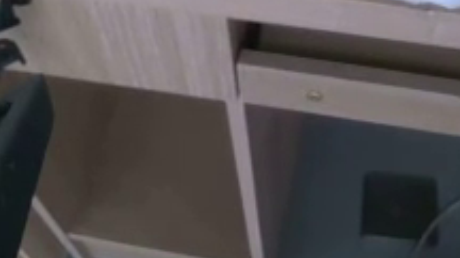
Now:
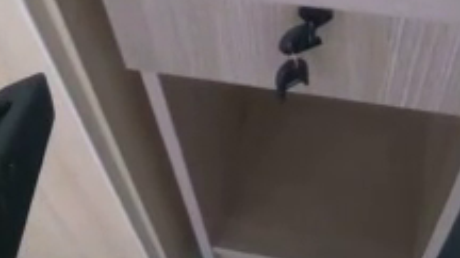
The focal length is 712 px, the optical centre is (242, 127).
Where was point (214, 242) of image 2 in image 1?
[67, 228]
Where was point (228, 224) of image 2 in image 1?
[86, 213]
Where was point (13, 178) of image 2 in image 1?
on the gripper
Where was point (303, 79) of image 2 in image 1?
[18, 59]
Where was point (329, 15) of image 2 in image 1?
out of view
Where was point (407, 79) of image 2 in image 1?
[126, 59]
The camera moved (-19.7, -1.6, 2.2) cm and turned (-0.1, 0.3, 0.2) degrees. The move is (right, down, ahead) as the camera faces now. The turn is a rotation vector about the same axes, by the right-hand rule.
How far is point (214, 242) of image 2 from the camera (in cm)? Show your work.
Same point in image 1: (67, 228)
Lens distortion: small
Without the rotation = (67, 228) rotated by (0.1, -0.3, -0.2) degrees = (63, 227)
Shift in x = 63 - 214 = -151 px
Pixels from centre = 63 - 242 = -179 px
Depth = (focal length · move right - pixels from centre · move ahead) / shift = (712 · (-19.7) - (-179) · 2.2) / (-151) = (-14026.4 - (-393.8)) / (-151) = -13632.6 / (-151) = 90.3 cm
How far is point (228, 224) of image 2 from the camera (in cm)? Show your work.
Same point in image 1: (86, 213)
Lens distortion: small
Without the rotation = (86, 213) rotated by (0.1, -0.3, -0.2) degrees = (82, 212)
Shift in x = 82 - 228 = -146 px
Pixels from centre = 82 - 242 = -160 px
Depth = (focal length · move right - pixels from centre · move ahead) / shift = (712 · (-19.7) - (-160) · 2.2) / (-146) = (-14026.4 - (-352)) / (-146) = -13674.4 / (-146) = 93.7 cm
